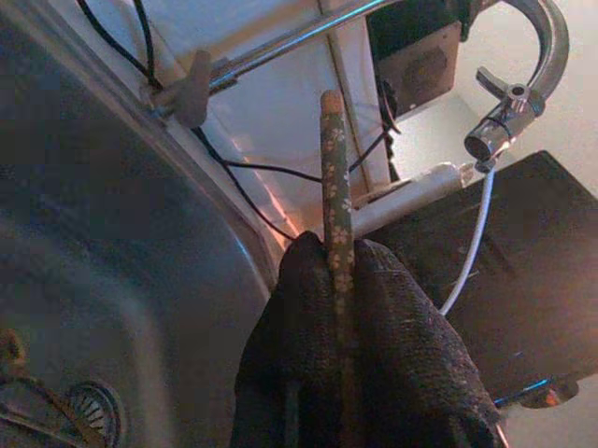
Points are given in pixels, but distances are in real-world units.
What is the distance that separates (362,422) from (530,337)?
1.620 feet

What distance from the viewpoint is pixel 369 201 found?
0.59m

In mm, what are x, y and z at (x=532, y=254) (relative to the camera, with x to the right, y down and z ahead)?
(303, 37, 500)

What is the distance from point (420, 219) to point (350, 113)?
0.603 feet

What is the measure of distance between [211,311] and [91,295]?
14.0cm

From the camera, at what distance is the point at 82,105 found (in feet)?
0.97

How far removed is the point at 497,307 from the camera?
48.3 centimetres

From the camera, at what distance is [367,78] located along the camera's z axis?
46.7cm

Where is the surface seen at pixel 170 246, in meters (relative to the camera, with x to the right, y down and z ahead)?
(-0.164, 0.025, 0.461)

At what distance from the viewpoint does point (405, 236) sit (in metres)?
0.54

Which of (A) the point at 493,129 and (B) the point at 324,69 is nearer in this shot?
(A) the point at 493,129

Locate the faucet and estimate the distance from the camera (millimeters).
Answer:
(509, 116), 271 millimeters

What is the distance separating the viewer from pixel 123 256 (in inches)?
17.52

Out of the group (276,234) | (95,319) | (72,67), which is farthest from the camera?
(276,234)

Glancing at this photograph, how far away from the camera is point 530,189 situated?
535mm

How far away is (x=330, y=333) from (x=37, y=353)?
385mm

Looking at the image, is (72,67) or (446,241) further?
(446,241)

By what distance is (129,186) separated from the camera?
377 millimetres
